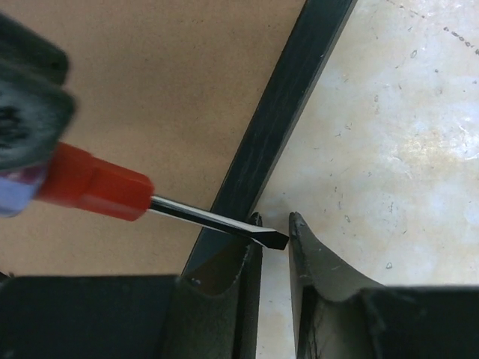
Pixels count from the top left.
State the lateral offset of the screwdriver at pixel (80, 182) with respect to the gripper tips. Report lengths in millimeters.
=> Left: 39mm.
